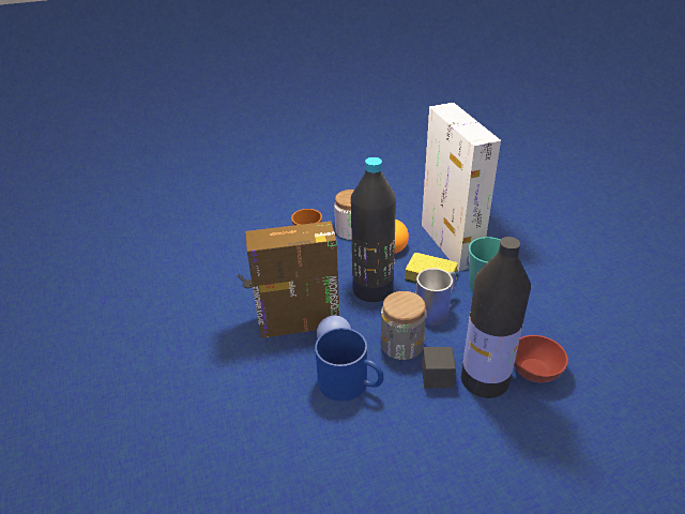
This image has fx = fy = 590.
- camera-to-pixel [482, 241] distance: 1234mm
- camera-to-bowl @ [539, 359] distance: 1092mm
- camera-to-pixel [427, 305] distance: 1149mm
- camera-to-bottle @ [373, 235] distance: 1132mm
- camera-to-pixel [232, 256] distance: 1378mm
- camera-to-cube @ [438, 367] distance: 1023mm
